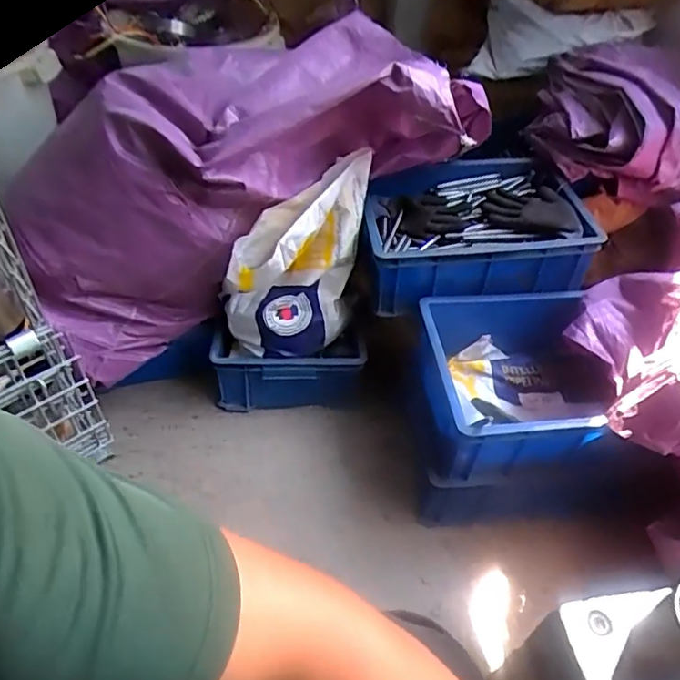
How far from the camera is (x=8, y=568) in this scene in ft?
0.696

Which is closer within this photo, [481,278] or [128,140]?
[128,140]

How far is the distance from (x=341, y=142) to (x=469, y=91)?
0.245 meters

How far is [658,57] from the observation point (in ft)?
4.144

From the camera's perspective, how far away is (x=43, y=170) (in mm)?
1019

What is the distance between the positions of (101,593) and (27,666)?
0.034 meters

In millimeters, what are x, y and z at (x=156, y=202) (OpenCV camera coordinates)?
(-276, -206, 857)

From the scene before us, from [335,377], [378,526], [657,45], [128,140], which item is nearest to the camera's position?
[128,140]

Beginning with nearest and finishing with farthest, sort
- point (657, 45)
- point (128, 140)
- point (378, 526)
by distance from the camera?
1. point (128, 140)
2. point (378, 526)
3. point (657, 45)

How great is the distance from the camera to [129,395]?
1.187 meters

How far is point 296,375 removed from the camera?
1.105m

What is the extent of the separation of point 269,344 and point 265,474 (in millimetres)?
246

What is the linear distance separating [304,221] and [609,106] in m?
0.635

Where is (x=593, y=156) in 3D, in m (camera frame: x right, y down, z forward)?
(0.476, -0.345, 1.065)

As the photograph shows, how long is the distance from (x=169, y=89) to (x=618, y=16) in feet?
3.158

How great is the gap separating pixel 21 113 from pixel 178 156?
505 millimetres

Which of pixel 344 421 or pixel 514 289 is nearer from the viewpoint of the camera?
pixel 514 289

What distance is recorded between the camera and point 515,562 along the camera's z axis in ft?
3.102

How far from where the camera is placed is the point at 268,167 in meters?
0.883

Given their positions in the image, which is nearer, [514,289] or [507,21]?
[514,289]

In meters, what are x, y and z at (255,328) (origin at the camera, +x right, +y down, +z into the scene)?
(-0.159, -0.022, 1.068)

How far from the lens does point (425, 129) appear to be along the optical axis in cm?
101.1

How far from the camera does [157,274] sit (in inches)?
35.75
